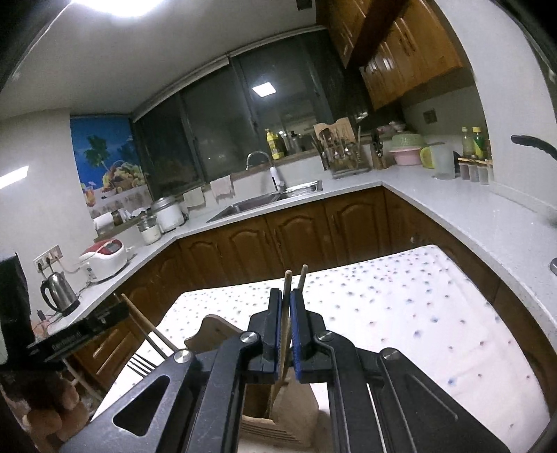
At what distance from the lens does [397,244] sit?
3.488 ft

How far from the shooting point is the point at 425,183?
0.782 m

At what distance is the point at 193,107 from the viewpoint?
1725 mm

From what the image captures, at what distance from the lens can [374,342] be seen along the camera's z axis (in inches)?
11.55

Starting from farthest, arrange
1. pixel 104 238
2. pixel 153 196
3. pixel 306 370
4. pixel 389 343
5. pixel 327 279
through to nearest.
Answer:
pixel 153 196 → pixel 104 238 → pixel 327 279 → pixel 389 343 → pixel 306 370

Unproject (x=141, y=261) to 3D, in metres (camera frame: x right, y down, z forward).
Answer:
(-0.848, 0.135, 1.083)

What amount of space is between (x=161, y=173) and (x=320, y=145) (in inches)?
67.86

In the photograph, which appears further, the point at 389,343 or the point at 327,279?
the point at 327,279

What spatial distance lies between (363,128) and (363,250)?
1.063 metres

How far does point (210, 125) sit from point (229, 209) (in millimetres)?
909

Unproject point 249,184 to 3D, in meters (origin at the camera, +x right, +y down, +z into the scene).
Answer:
(-0.288, -0.462, 1.761)

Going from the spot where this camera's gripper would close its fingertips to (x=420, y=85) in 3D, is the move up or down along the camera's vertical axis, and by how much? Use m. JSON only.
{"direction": "up", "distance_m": 0.762}

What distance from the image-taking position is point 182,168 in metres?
1.977

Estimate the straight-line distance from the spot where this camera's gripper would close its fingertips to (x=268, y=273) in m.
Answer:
1.310

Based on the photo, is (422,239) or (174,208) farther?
(174,208)

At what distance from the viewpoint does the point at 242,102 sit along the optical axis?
1658 millimetres

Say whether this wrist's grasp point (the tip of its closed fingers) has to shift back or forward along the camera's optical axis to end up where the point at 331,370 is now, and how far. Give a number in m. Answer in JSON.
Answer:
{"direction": "back", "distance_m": 0.067}

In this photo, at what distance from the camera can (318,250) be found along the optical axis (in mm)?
1299

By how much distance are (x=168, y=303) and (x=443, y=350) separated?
4.702 ft

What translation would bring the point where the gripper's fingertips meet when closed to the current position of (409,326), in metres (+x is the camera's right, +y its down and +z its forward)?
(0.208, 0.107, 0.159)

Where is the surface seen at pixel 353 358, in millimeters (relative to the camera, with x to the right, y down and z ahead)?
(24, 41, 63)

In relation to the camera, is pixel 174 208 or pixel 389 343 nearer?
pixel 389 343

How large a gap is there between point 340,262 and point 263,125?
1.334 metres

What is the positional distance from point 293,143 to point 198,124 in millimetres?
1006

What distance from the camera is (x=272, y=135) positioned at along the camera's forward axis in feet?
5.075

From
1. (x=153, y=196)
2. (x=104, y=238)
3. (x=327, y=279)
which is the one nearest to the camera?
(x=327, y=279)

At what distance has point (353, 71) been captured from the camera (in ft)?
4.504
